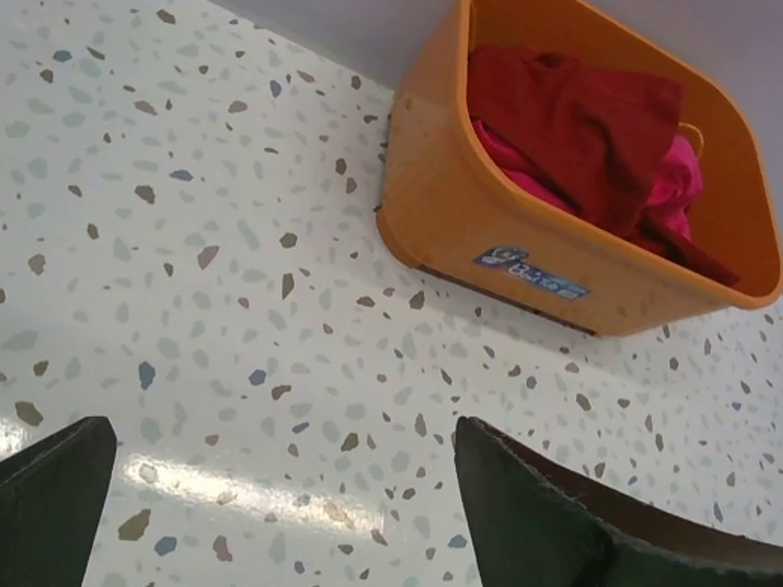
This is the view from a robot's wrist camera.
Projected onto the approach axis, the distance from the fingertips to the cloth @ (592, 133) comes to 35.4 cm.
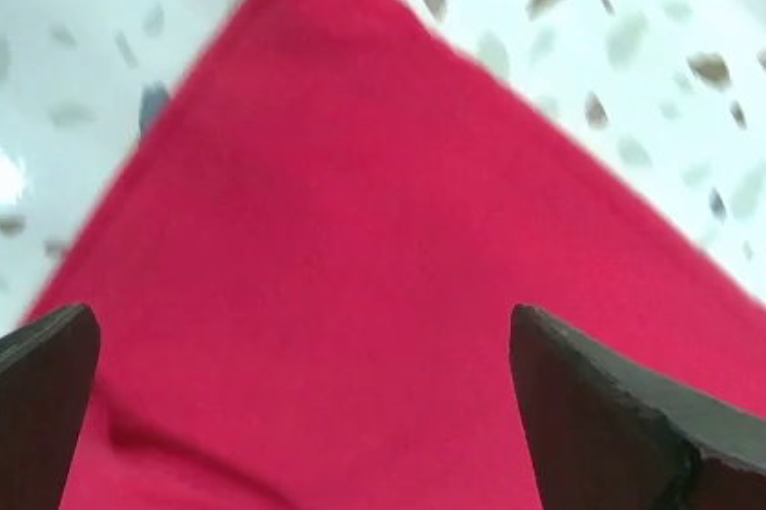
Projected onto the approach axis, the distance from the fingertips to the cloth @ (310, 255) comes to 7.8 cm.
